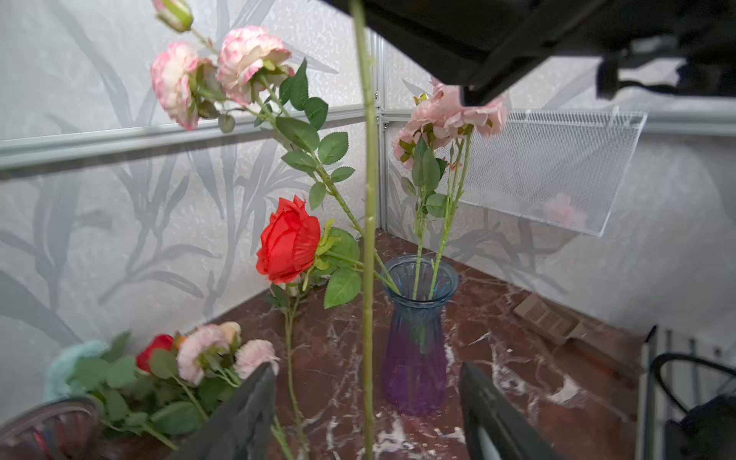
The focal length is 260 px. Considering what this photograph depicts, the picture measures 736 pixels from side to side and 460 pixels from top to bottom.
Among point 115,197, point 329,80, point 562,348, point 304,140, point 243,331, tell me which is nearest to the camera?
point 304,140

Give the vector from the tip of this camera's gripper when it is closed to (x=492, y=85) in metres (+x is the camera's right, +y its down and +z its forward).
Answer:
(0.060, -0.114, 0.027)

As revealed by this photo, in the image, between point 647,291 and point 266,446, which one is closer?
point 266,446

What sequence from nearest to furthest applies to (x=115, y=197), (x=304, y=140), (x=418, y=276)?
(x=304, y=140), (x=418, y=276), (x=115, y=197)

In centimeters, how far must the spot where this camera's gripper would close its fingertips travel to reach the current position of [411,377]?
32.9

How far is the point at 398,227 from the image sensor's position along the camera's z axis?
95.7cm

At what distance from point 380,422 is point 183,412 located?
29.1cm

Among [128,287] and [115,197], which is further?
[128,287]

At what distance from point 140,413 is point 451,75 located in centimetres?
53.4

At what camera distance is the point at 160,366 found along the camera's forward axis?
1.300 feet

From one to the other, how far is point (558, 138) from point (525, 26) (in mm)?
557

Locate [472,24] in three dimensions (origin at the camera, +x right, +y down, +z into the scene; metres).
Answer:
(0.033, -0.060, 0.081)

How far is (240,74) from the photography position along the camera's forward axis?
25.5cm

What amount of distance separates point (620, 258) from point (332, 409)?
624 millimetres

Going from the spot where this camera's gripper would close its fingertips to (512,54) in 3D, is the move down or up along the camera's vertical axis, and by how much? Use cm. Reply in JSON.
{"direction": "up", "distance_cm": 10.8}

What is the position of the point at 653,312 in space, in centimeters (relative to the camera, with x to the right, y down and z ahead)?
(57.8, 15.8, 51.8)

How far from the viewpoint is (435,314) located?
13.15 inches

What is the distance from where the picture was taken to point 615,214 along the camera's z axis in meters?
0.51

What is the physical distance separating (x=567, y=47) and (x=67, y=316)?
2.390ft

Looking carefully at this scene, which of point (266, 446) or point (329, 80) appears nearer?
point (266, 446)

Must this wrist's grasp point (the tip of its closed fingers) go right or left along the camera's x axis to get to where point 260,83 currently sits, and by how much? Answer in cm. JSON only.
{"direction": "left", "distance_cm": 11.4}

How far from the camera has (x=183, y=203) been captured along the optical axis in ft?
1.75

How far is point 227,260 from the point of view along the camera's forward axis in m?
0.62

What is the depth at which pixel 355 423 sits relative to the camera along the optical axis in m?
0.40

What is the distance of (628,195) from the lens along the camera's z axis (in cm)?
48.7

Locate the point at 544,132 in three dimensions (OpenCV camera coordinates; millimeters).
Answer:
(362, -185, 526)

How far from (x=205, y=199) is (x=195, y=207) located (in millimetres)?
24
